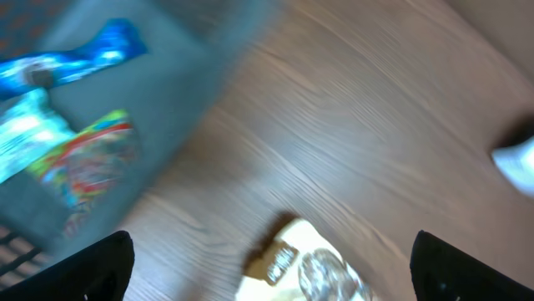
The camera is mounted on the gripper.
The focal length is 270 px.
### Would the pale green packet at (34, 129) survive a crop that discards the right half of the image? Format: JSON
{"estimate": "yes"}

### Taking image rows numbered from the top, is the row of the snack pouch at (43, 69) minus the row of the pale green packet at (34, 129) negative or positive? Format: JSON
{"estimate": "negative"}

